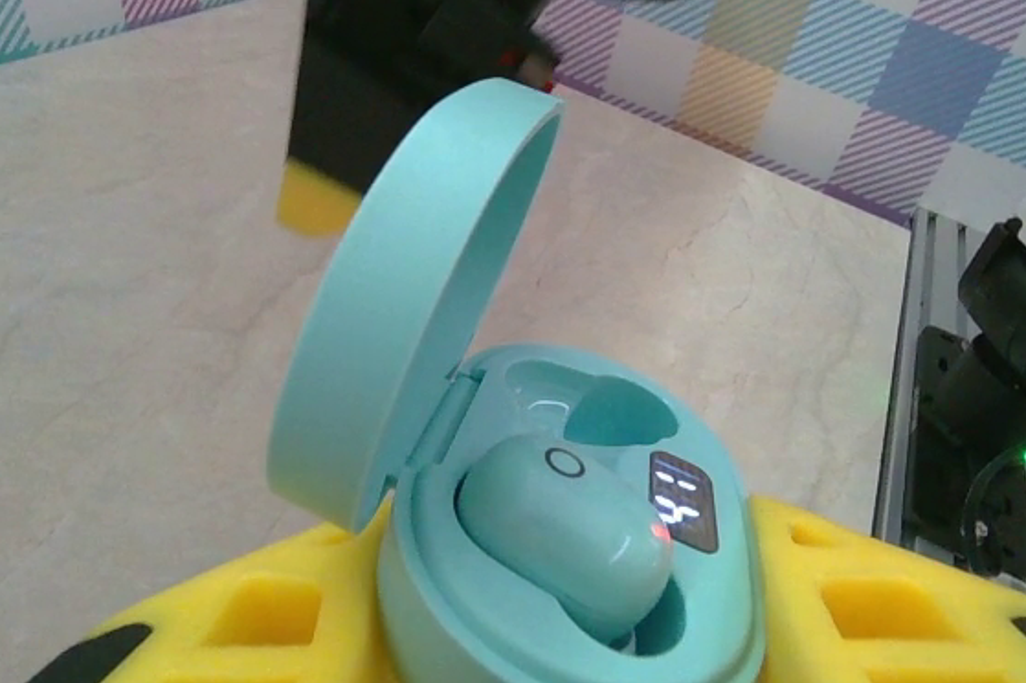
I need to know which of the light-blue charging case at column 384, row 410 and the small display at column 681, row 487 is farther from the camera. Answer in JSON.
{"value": "small display"}

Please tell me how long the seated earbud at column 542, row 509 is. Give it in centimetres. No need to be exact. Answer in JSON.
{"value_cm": 2}

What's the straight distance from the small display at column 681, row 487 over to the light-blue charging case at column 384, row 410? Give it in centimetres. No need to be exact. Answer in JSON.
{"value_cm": 4}

